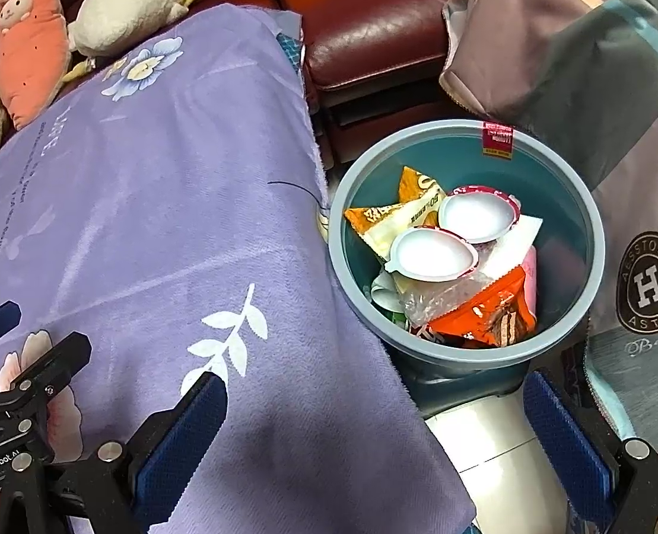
**Question:** Where along the depth axis is point (x=258, y=367), counting from the camera in centimeters? Leave out the unit.
**Answer:** 19.6

**Question:** Which of point (x=576, y=493) and point (x=66, y=221) is the camera farther from?
**Answer:** point (x=66, y=221)

**Question:** Find the depth of point (x=626, y=428). In centimeters, please. Leave out the unit.
**Answer:** 23.3

**Question:** How far back from the lens is point (x=399, y=501) in centimeters? Leave out the unit.
**Answer:** 17.6

**Question:** Need to know how much deeper point (x=166, y=315) is than point (x=248, y=501). In centimeters, please. Leave out the unit.
**Answer:** 6.0

